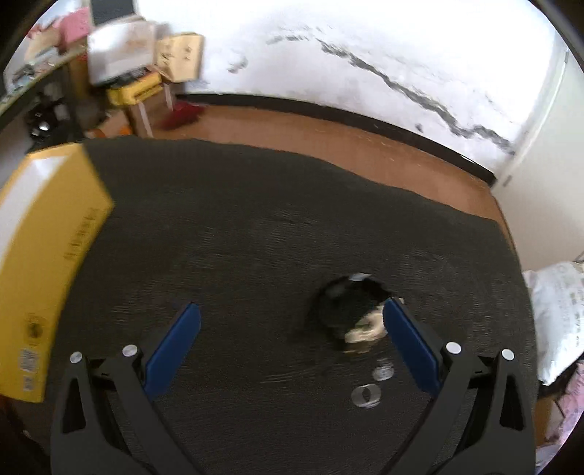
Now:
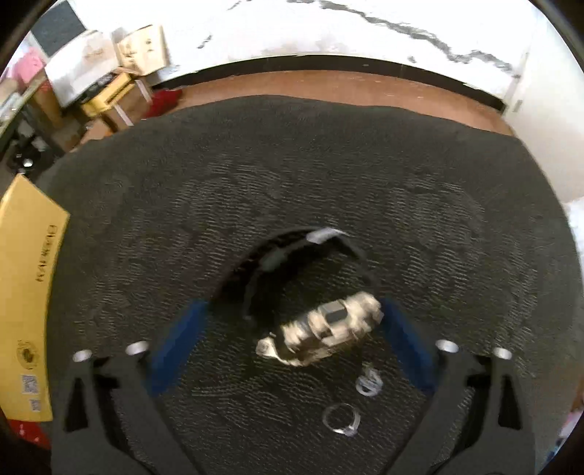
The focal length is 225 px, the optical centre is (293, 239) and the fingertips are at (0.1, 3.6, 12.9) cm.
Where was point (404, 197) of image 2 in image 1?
[408, 261]
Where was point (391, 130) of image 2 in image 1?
[403, 209]
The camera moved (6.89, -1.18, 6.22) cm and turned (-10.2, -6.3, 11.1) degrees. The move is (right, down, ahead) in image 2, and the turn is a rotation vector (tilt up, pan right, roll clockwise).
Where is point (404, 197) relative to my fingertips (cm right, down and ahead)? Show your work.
Same point in image 1: (408, 261)
Lens distortion: too large to triangulate
Estimated depth ≈ 14.6 cm
Right of the camera ≈ 8.1 cm
Down from the camera ≈ -3.1 cm
Offset = (right, down, depth) − fingertips = (8.1, -3.1, 14.6) − (0.1, 3.6, 12.9) = (8.0, -6.7, 1.7) cm
Between the fingers? no
